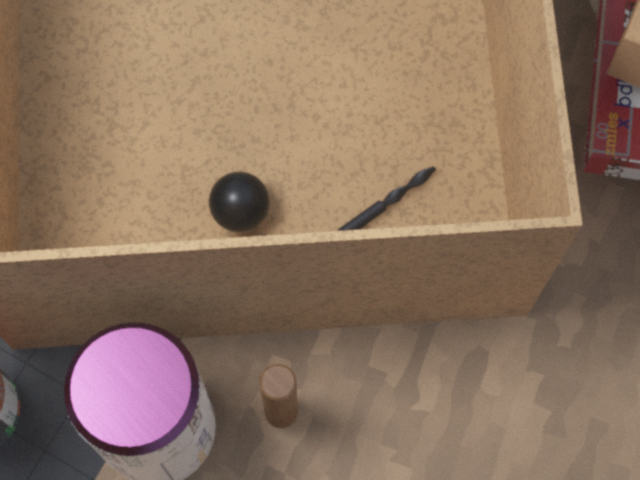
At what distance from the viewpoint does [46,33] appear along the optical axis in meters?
0.842

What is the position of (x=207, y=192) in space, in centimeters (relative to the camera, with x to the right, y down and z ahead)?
(-6.7, -2.8, 81.1)

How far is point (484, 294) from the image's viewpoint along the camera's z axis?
739 millimetres

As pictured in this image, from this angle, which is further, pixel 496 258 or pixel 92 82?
pixel 92 82

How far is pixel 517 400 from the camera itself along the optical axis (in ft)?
2.550

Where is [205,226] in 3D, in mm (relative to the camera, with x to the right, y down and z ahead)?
(-68, -8, 804)

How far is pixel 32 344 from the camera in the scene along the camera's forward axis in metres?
0.776

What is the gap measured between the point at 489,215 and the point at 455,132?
0.056 metres

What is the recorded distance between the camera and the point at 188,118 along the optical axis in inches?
32.49

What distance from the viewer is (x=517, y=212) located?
774mm

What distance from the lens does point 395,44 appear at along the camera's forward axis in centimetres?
84.1

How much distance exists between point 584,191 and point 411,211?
0.347ft

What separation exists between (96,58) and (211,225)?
0.131 meters

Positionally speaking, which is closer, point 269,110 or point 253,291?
point 253,291

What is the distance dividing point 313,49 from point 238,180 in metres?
0.113

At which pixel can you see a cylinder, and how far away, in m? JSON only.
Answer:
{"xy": [279, 395], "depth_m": 0.689}

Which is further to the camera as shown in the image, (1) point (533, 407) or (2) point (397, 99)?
(2) point (397, 99)

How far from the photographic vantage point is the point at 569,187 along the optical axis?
63.6 cm
